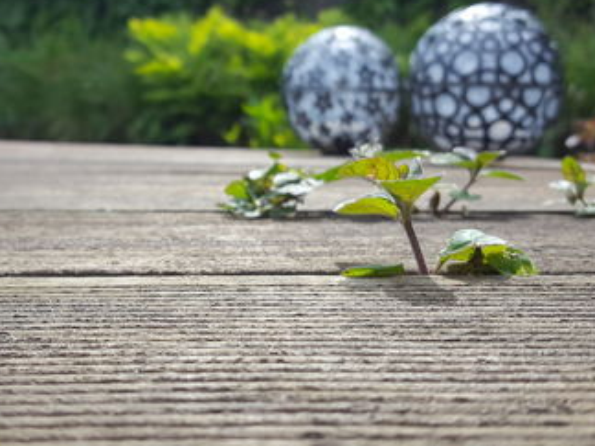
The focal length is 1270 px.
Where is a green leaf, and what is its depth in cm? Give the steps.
Location: (485, 254)
Edge pixels: (447, 246), (535, 267)
Span in the image = √((535 − 447)² + (267 − 246)²) = 90 px
Physical span ≈ 4.9 cm
Depth = focal length × physical span ÷ span in the image = 1270 × 4.9 ÷ 90 = 69.1 cm
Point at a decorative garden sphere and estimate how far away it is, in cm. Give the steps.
Location: (485, 79)
Edge pixels: (412, 111), (555, 50)
Span in the image = √((555 − 412)² + (111 − 50)²) = 155 px
Physical span ≈ 22.2 cm
Depth = focal length × physical span ÷ span in the image = 1270 × 22.2 ÷ 155 = 181.9 cm
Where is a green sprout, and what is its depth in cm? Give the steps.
Location: (386, 199)
Edge pixels: (382, 153), (393, 274)
Span in the image = √((393 − 382)² + (274 − 153)²) = 121 px
Physical span ≈ 6.7 cm
Depth = focal length × physical span ÷ span in the image = 1270 × 6.7 ÷ 121 = 70.3 cm
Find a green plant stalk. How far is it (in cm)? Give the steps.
Location: (414, 239)
Edge pixels: (403, 210), (425, 274)
Span in the image = √((425 − 403)² + (274 − 210)²) = 68 px
Physical span ≈ 3.8 cm
Depth = focal length × physical span ÷ span in the image = 1270 × 3.8 ÷ 68 = 71.0 cm
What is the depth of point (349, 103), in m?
1.93
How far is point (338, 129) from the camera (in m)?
1.94
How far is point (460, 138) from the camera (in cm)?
184.8
